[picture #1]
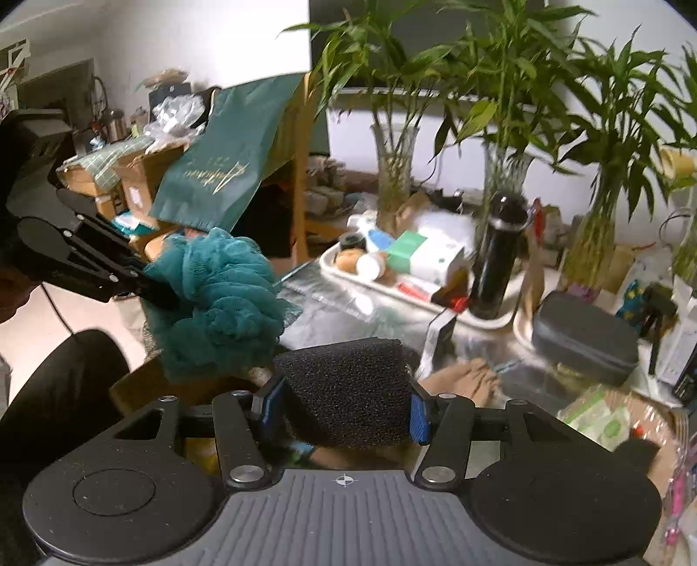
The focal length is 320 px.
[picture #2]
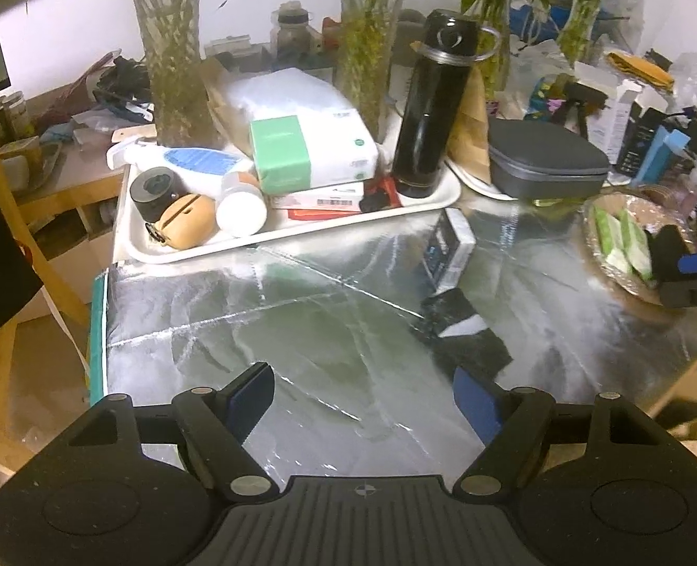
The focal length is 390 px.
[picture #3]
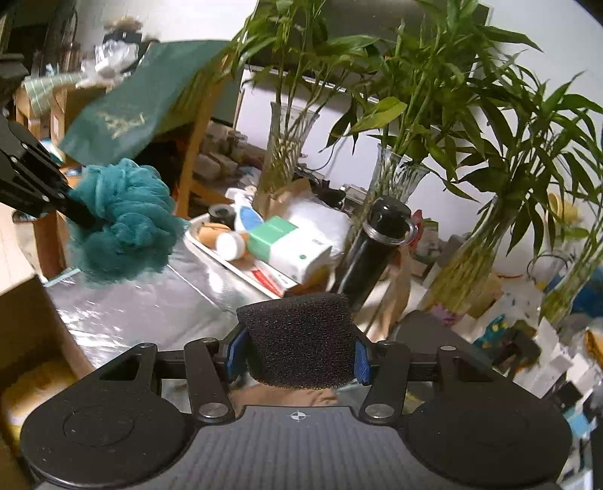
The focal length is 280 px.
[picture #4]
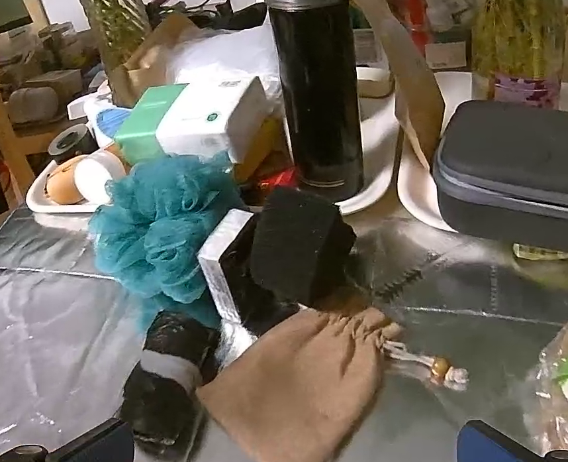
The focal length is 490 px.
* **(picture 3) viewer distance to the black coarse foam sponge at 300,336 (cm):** 12.4
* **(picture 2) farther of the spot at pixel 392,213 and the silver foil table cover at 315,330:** spot at pixel 392,213
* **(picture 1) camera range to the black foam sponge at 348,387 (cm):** 12.4
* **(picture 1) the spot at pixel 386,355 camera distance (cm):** 12.6
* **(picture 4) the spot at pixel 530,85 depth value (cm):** 46.3
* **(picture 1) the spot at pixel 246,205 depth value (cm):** 77.4
